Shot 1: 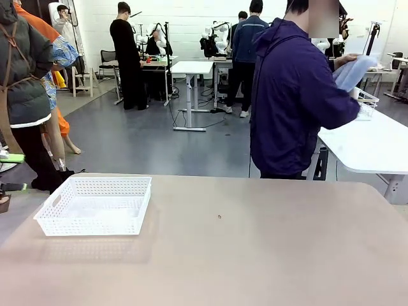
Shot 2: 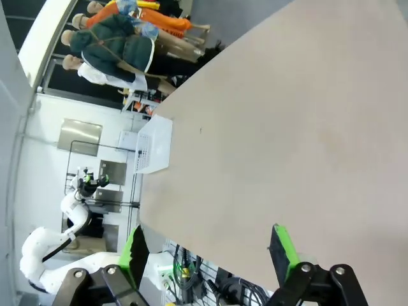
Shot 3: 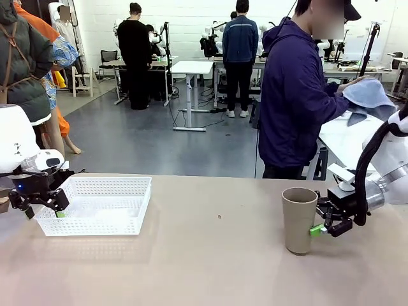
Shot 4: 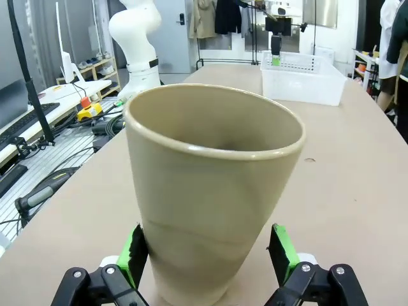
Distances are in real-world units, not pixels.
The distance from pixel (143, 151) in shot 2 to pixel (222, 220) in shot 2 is 69.2cm.
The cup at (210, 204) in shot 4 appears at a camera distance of 8.2cm.
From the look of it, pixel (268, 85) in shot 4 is 51.1cm from the camera.
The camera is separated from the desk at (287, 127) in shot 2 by 39.9cm.
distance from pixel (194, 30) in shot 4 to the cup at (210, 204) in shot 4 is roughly 387.2cm
